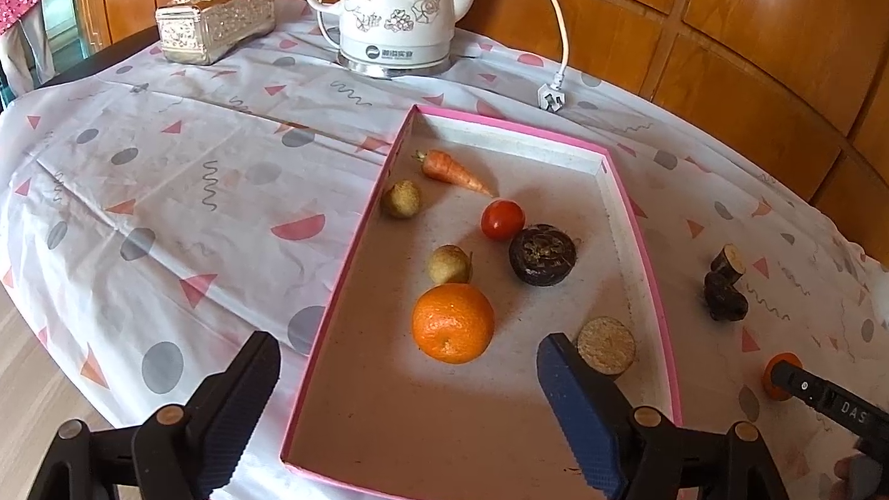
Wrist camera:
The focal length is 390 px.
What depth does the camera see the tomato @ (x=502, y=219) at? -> 24.2 cm.
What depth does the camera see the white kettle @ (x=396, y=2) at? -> 37.7 cm.
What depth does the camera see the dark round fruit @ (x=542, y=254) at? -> 22.2 cm.
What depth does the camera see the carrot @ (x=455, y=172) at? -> 28.6 cm.
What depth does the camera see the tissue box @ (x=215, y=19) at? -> 43.2 cm.
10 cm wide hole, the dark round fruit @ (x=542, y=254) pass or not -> Yes.
